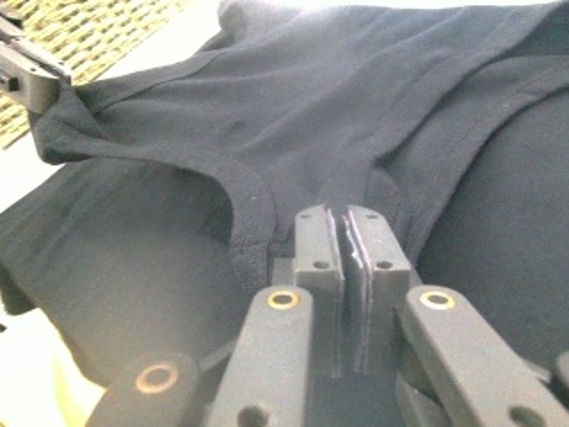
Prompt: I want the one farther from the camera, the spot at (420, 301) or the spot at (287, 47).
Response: spot at (287, 47)

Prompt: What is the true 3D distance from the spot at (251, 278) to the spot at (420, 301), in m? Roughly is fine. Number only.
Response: 0.13

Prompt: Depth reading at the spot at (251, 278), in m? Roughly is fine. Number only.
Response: 0.19

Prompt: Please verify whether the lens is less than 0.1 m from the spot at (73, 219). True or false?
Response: false

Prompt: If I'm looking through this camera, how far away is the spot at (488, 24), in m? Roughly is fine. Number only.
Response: 0.24

